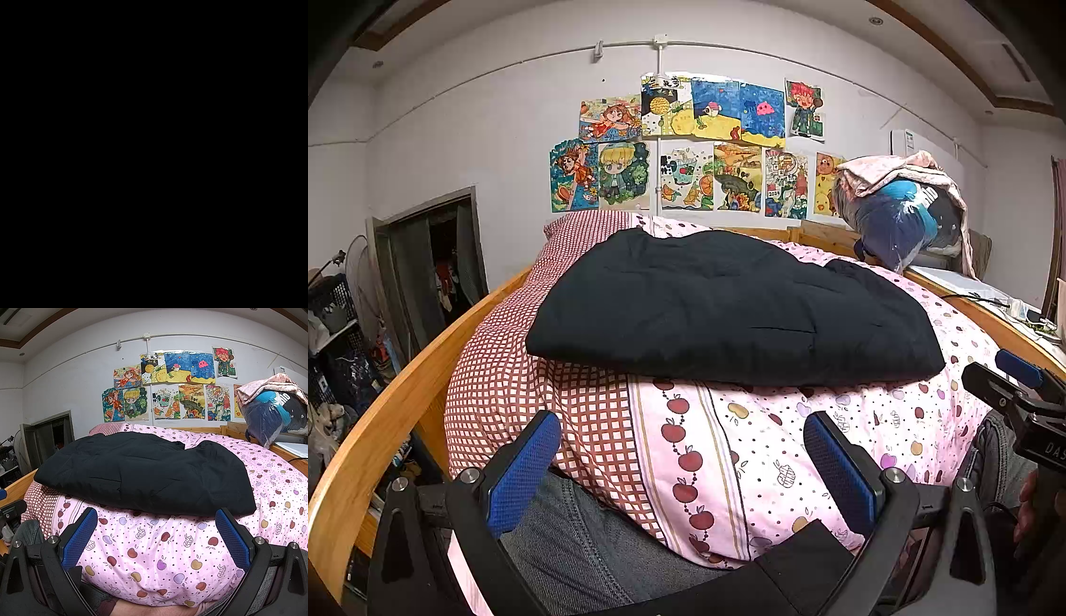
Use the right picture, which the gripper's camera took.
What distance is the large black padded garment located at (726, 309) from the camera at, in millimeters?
Its depth is about 271 millimeters.
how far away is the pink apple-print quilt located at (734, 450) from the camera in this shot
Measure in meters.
About 0.232 meters.
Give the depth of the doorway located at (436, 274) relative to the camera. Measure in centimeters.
140.1 centimeters, roughly.
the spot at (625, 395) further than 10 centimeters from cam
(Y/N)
Y
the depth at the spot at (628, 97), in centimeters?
Around 107.5 centimeters.
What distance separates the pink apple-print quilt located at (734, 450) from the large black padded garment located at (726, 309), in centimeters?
Estimated: 12.6 centimeters.
